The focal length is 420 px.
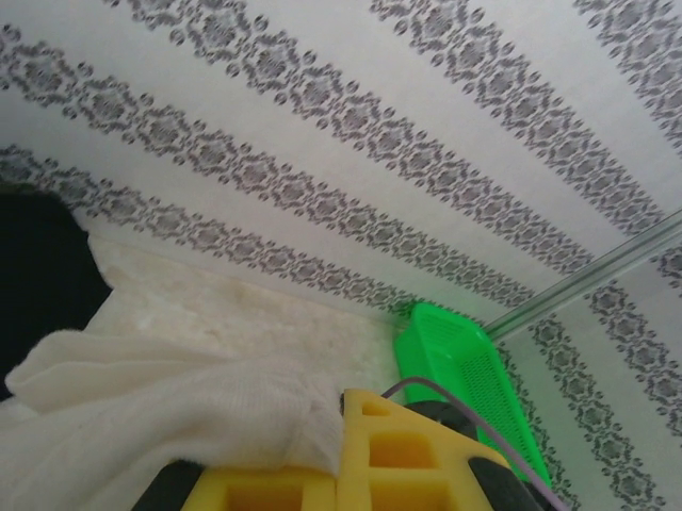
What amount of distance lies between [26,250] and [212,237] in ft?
0.79

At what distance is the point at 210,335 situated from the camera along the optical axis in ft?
1.97

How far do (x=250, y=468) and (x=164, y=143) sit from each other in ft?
1.62

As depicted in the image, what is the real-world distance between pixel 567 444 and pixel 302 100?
0.80m

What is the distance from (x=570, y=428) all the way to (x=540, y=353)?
15.4 cm

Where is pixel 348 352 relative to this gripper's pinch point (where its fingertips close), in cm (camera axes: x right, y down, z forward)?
(2.7, 13.7, 67.2)

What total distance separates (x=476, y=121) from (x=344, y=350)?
44.3 centimetres

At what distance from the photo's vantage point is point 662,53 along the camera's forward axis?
1.651ft

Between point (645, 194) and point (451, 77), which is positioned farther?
point (645, 194)

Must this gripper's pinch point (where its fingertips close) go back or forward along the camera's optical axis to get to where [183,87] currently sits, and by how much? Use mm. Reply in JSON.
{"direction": "forward", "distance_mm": 346}

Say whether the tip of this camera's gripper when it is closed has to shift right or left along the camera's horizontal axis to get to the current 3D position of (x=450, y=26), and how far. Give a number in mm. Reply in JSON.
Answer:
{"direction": "right", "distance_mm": 122}

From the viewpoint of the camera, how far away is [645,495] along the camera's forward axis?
692 mm

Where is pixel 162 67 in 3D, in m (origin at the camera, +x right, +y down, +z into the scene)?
(-0.174, -0.194, 0.421)

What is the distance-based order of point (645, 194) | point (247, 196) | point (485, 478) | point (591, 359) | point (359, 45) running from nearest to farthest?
point (485, 478)
point (359, 45)
point (247, 196)
point (645, 194)
point (591, 359)

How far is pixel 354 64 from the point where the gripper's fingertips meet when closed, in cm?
43.6

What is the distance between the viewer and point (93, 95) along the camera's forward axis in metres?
0.43

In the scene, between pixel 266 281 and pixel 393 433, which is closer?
pixel 393 433

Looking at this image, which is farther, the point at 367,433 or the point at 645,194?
the point at 645,194

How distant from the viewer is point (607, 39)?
18.85 inches

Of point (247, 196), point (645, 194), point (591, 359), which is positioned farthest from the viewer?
point (591, 359)

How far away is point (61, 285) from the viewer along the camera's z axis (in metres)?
0.43

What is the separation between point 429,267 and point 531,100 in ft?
1.10

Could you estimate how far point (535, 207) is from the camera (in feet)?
2.25

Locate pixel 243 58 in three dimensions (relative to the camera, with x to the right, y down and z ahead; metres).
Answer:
(-0.093, -0.206, 0.427)

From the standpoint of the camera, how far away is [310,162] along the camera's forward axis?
21.45 inches

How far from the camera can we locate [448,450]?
0.216 ft

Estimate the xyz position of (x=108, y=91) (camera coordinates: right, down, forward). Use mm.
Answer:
(-233, -174, 429)
